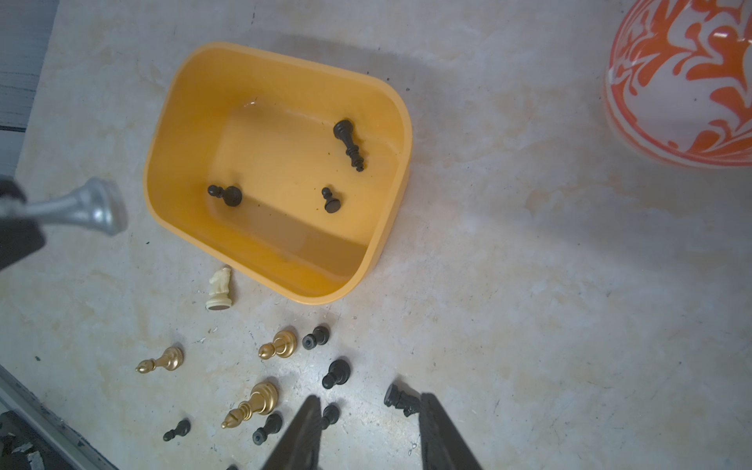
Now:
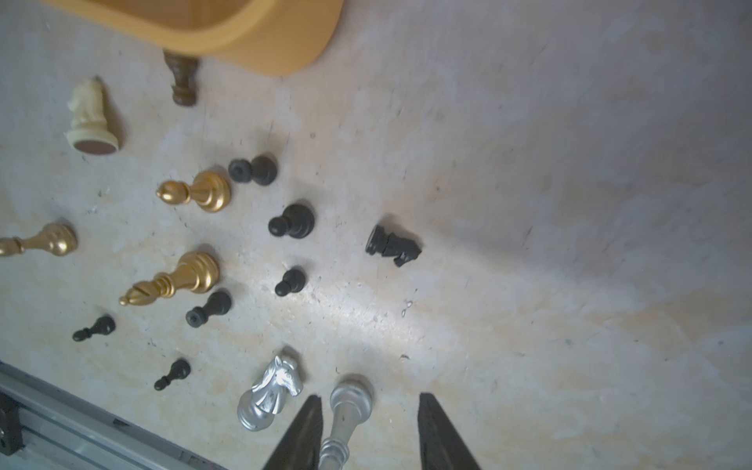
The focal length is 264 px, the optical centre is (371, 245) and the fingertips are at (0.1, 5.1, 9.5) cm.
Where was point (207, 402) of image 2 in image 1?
out of view
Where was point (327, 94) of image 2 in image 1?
[366, 296]
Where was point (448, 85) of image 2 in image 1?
[440, 302]
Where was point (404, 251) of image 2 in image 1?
[410, 406]
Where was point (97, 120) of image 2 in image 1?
[224, 291]
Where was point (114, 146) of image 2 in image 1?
[229, 306]
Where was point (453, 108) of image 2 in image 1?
[443, 316]
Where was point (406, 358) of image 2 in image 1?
out of view
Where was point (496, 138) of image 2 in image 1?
[471, 338]
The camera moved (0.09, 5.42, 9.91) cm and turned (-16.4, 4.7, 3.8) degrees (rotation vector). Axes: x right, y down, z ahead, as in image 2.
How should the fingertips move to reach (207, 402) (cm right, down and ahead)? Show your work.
Same point in image 1: out of view, so can't triangulate
Depth ≈ 22.7 cm
Right of the camera ≈ -14.2 cm
Down from the camera ≈ 12.5 cm
From the fingertips = (right, down, depth) − fingertips = (-14.2, 12.5, 22.7) − (0.1, 5.1, 9.5) = (-14.3, 7.4, 13.2) cm
Between the fingers? no
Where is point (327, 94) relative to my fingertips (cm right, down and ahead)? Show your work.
Same point in image 1: (366, 296)
Lens distortion: small, but non-square pixels can throw off triangulation
Depth ≈ 15.2 cm
Right of the camera ≈ -2.6 cm
Down from the camera ≈ -8.2 cm
From the fingertips = (right, down, depth) − fingertips = (-2.6, -8.2, 15.2) − (0.1, 5.1, 9.5) = (-2.7, -13.3, 5.7) cm
Between the fingers? no
